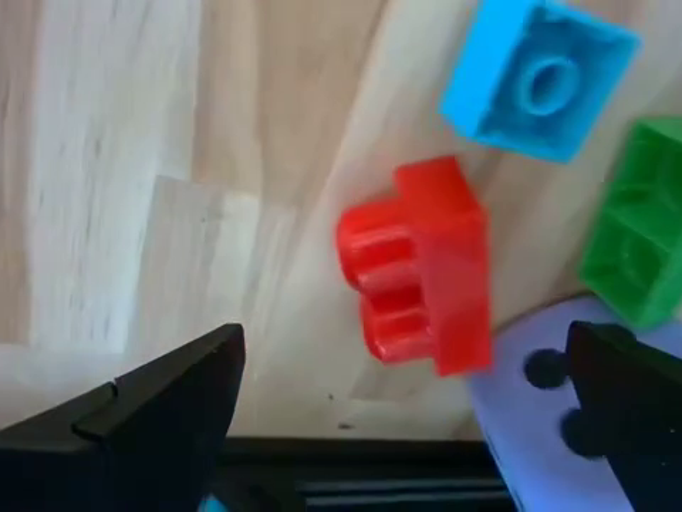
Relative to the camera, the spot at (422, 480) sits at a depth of 0.221 metres.
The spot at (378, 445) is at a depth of 0.219 metres.
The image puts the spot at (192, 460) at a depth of 0.083 metres.
